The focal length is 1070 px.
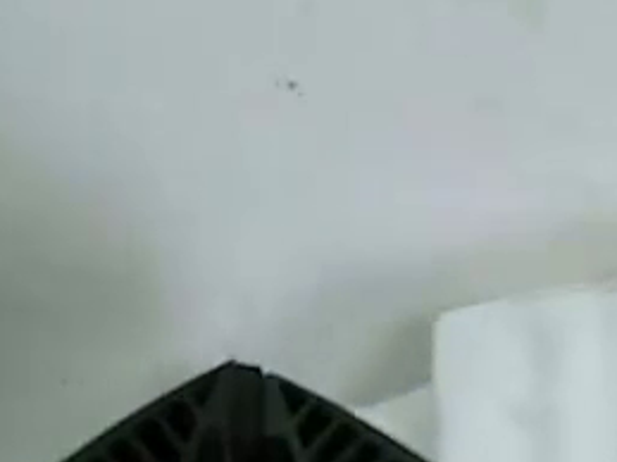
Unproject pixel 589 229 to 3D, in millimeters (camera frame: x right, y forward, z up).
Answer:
(37, 141, 0)

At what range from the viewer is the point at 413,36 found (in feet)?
0.425

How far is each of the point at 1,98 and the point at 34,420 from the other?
46 mm

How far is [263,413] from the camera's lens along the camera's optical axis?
0.126 m

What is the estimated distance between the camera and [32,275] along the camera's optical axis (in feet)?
0.464

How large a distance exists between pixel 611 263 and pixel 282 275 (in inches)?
1.72

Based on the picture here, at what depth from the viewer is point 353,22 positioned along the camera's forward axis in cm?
12.9

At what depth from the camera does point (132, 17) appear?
12.8cm

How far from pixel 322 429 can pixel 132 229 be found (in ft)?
0.122

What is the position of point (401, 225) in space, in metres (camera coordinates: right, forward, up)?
(0.012, 0.139, 0.001)

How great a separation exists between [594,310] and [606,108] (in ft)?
0.090

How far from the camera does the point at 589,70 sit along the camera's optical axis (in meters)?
0.132

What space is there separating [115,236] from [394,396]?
0.146 ft

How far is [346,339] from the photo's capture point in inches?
5.76

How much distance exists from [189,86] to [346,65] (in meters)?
0.019

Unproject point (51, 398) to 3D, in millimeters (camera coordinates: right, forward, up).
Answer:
(-36, 149, -23)

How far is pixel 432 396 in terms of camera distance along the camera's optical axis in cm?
14.8

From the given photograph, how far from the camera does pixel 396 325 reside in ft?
0.477
